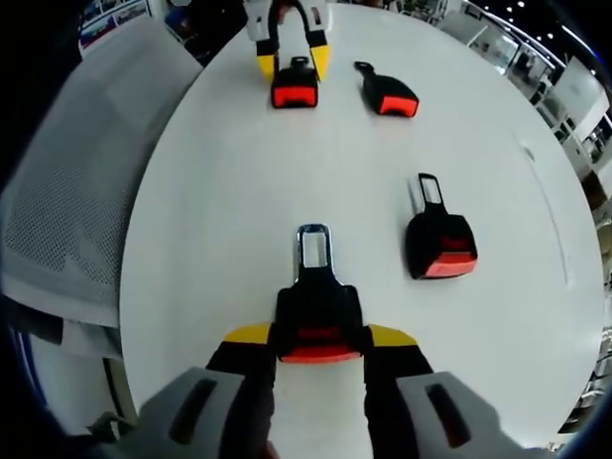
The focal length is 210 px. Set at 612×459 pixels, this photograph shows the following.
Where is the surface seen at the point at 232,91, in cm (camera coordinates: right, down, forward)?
(-10.1, -18.8, 22.8)

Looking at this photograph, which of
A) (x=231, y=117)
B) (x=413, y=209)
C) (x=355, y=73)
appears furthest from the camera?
(x=355, y=73)

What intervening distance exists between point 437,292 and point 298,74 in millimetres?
254

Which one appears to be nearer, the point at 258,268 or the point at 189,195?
the point at 258,268

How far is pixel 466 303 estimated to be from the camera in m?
0.127

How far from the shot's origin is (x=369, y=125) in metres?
0.196

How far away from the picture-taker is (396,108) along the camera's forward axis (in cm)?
18.5

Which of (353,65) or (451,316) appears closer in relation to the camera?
(451,316)

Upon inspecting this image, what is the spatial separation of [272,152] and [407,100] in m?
0.154

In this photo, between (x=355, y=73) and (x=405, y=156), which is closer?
(x=405, y=156)

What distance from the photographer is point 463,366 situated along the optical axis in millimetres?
107

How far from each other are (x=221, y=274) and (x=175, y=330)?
6.2 centimetres

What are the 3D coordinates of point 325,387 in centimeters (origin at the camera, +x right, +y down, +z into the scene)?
(1.3, 10.5, 11.1)

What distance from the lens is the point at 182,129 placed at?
20.3 centimetres

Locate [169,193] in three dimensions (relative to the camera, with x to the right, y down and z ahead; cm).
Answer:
(-13.1, -3.5, 16.8)

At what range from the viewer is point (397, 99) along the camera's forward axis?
0.175 metres

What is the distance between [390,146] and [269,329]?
0.190 meters

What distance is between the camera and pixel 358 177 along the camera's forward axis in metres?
0.170

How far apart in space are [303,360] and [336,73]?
1.101 ft

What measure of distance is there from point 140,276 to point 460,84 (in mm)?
607

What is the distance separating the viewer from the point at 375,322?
12.7 centimetres

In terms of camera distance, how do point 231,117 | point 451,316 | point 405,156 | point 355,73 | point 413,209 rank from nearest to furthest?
1. point 451,316
2. point 413,209
3. point 405,156
4. point 231,117
5. point 355,73

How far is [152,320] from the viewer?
0.410 feet
